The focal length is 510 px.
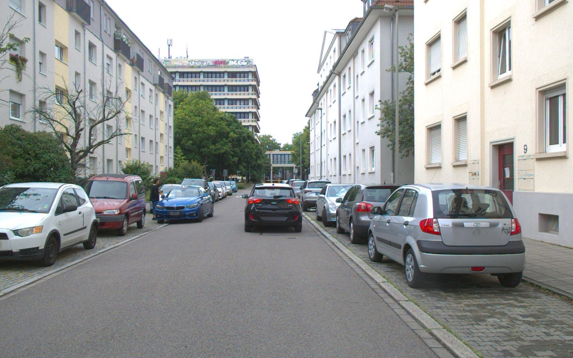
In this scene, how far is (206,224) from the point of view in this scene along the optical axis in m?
19.5

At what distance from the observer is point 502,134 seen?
547 inches

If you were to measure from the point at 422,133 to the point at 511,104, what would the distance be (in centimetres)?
715

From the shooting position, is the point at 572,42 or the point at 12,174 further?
the point at 12,174

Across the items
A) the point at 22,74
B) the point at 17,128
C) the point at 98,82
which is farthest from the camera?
the point at 98,82

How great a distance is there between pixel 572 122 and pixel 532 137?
1586 millimetres

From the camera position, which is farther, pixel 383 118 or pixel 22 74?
pixel 22 74

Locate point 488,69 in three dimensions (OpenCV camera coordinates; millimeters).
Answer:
(5786, -3004, 14748)

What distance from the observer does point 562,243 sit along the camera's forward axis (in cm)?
1081

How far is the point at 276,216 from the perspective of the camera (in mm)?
15178

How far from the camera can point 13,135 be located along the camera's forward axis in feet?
76.4

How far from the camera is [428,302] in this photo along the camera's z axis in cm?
663

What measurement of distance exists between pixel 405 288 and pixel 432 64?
14.3 metres

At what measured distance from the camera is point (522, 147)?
41.2 ft

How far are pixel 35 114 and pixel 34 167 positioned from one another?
297 inches

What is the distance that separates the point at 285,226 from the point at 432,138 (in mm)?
7646

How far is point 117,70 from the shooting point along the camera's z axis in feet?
149

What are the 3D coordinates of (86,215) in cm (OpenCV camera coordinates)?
(-454, 79, 1173)

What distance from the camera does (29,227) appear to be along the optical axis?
9140 mm

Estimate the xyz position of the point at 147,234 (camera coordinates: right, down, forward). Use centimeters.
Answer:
(-437, 165, 1615)

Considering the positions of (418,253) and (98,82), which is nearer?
(418,253)

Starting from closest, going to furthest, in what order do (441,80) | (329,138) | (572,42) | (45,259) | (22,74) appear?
(45,259) → (572,42) → (441,80) → (22,74) → (329,138)

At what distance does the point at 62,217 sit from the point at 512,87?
1118 centimetres
